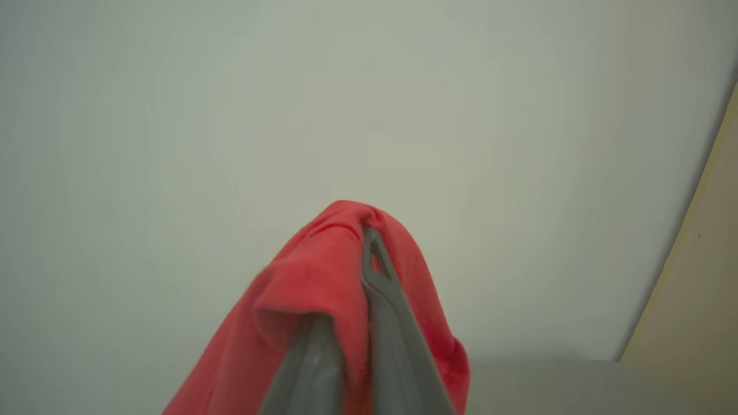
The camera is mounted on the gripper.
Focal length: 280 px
1. Where along the depth axis is point x=203, y=98, counting from the camera? Tell me briefly.
Estimated at 46.8 centimetres.
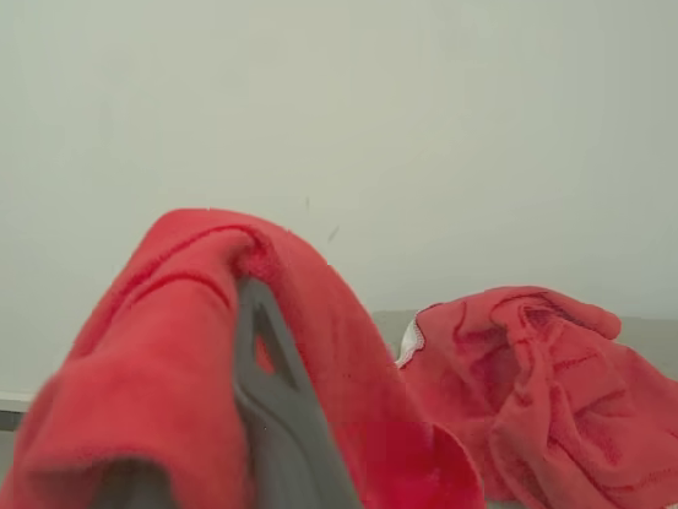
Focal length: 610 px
2. Where along the depth axis is point x=379, y=86, counting from the camera? Tell me briefly.
Estimated at 63.2 centimetres.
